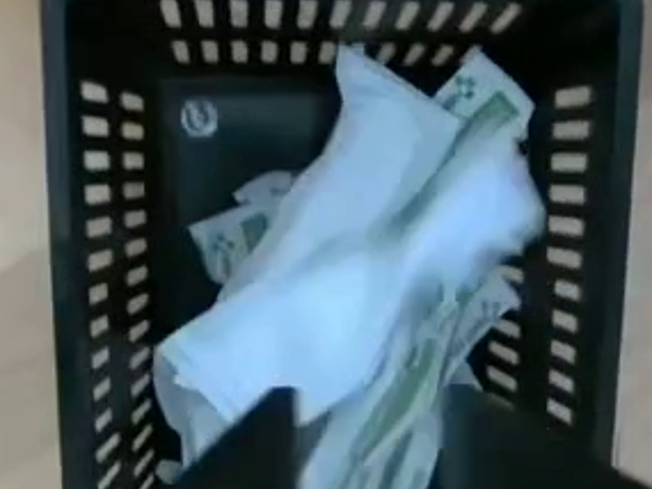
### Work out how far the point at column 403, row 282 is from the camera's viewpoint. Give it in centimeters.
Roughly 16.7 centimeters.

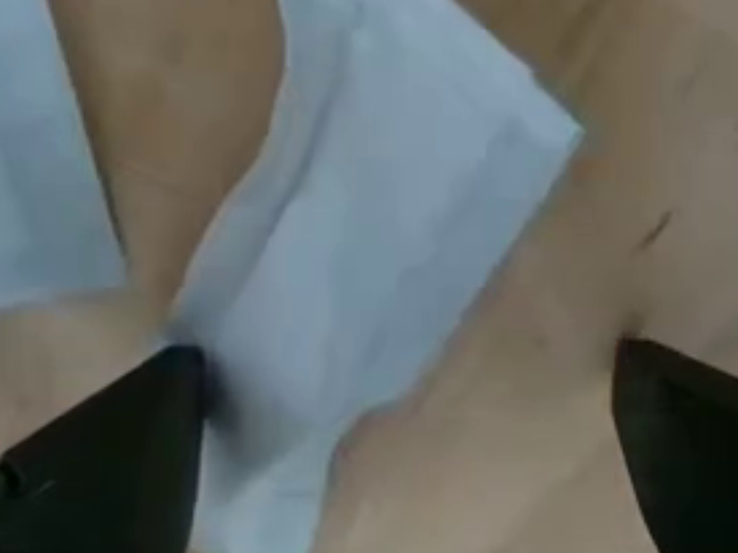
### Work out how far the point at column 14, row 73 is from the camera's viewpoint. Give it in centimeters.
Roughly 8.0 centimeters.

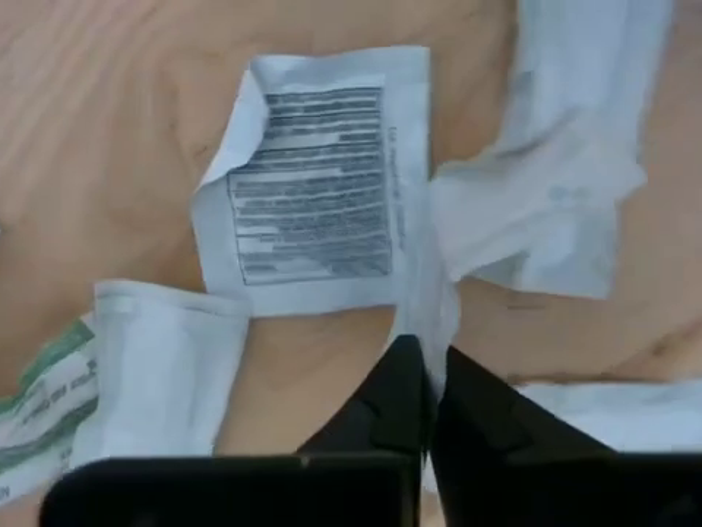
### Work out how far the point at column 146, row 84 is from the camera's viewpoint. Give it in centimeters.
Roughly 9.5 centimeters.

